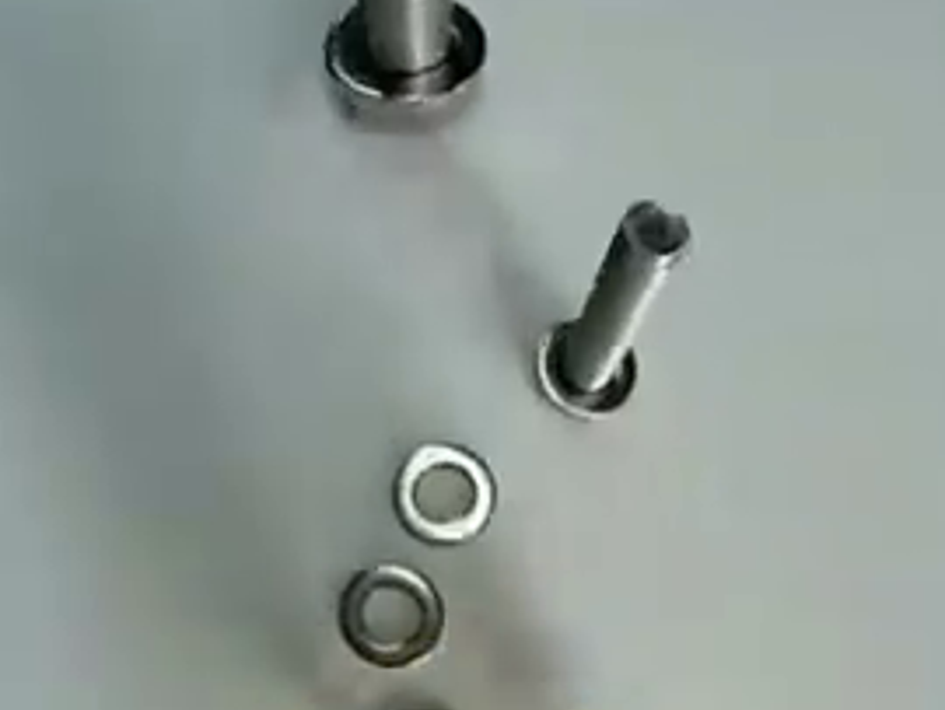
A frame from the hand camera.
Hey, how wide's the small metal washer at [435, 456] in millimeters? 19
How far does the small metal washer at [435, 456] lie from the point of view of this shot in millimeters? 142
